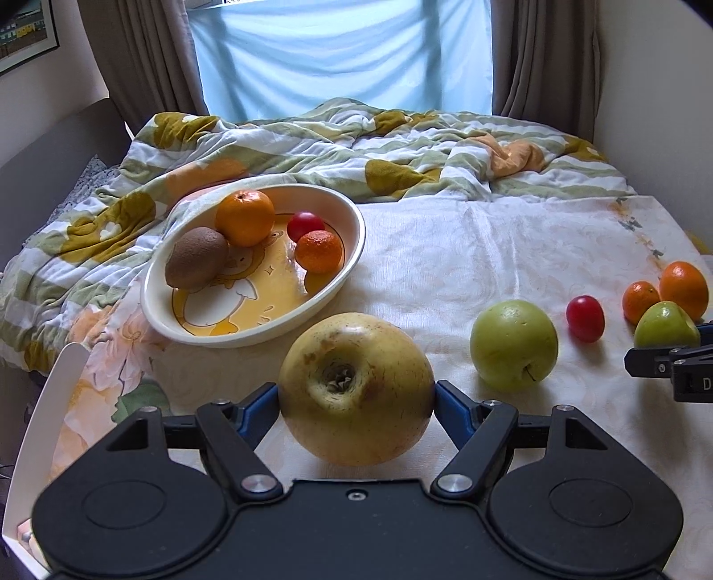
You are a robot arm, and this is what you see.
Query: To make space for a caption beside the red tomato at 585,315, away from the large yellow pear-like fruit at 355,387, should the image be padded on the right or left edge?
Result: right
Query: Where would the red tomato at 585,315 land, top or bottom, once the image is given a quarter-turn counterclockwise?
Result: top
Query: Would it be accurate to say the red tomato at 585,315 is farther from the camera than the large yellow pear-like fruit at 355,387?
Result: yes
